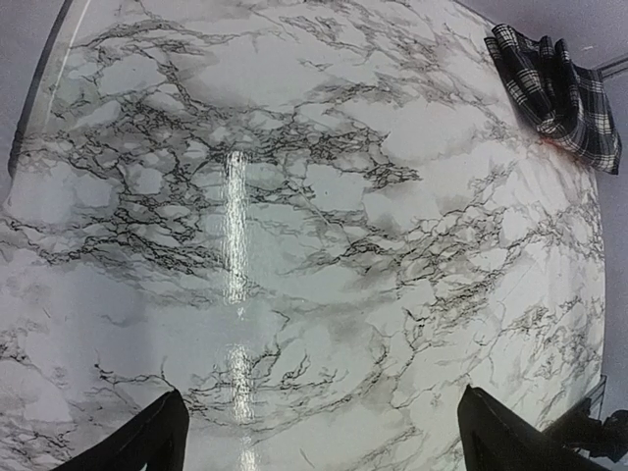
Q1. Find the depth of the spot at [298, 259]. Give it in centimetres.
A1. Depth: 26.7 cm.

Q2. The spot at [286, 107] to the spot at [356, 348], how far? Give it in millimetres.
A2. About 221 mm.

